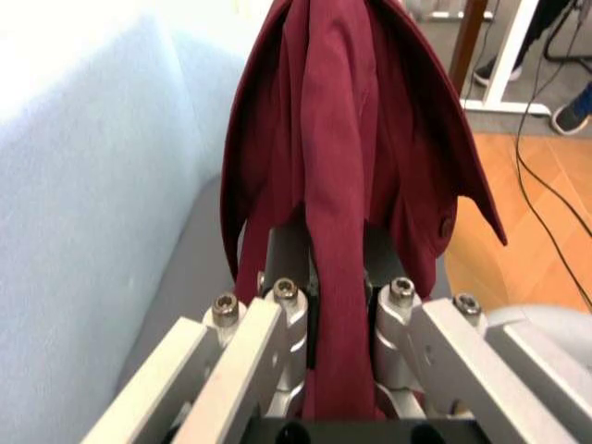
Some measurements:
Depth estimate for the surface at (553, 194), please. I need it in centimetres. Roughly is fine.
About 125 cm.

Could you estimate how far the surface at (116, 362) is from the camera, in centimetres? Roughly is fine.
About 56 cm.

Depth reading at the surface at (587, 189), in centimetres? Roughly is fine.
About 125 cm.

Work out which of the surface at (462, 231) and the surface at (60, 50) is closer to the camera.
The surface at (60, 50).

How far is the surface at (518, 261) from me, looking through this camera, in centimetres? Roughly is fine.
About 109 cm.

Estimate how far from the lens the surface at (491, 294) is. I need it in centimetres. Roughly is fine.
About 103 cm.

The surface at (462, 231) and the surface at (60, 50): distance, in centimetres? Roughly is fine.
About 126 cm.

